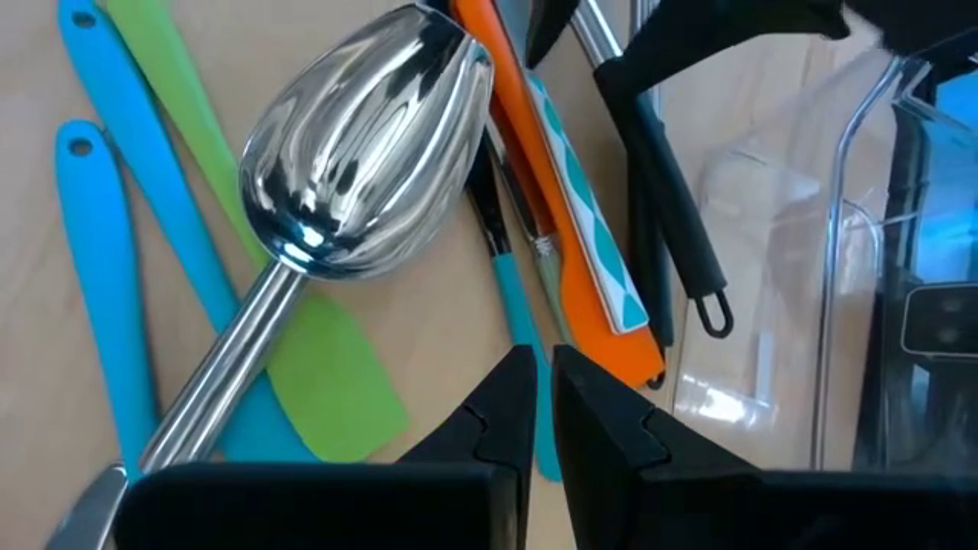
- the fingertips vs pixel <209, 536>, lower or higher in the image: higher
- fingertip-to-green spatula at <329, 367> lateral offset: left: 72 millimeters
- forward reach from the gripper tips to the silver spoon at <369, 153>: 70 millimeters
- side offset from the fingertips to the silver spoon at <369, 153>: left: 51 millimeters
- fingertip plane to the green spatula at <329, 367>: 67 millimeters
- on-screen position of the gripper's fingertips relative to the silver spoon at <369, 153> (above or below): below
